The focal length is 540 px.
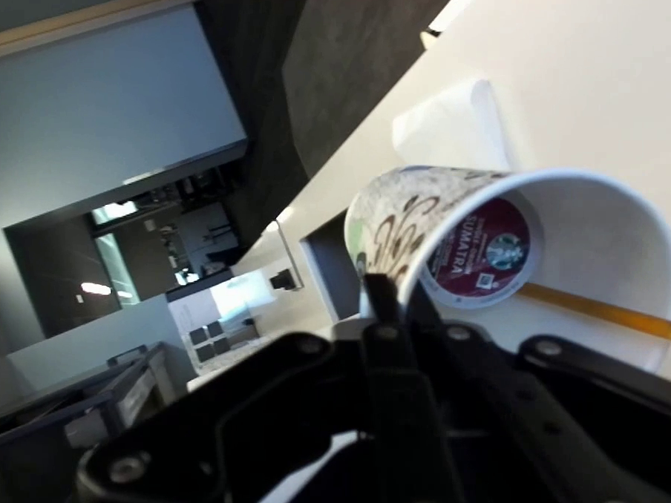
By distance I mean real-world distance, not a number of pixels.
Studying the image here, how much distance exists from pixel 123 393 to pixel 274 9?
2910 mm

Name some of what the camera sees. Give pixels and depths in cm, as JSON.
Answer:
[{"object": "dark red coffee pod", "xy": [482, 253], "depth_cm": 22.9}, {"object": "wooden stick", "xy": [635, 320], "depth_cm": 19.5}]

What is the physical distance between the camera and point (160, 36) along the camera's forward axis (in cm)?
520.4

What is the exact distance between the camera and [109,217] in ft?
20.109

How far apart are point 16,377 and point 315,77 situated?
8.683ft

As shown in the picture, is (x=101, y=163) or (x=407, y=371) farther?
(x=101, y=163)

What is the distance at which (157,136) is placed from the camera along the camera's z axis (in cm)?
507.5

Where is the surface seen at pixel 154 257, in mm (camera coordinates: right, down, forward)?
(-2190, 76, 6433)

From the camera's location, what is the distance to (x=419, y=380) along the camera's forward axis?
4.06 inches

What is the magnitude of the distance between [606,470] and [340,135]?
134.91 inches

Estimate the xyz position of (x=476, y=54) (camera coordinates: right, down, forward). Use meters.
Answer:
(0.119, -0.168, 0.478)

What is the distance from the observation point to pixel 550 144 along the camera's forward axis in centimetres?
43.9

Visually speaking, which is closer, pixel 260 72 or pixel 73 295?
pixel 260 72

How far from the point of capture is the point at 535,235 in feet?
0.745

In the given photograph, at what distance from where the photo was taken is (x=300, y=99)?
391.0 centimetres

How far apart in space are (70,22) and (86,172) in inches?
54.11

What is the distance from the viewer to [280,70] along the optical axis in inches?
159.81
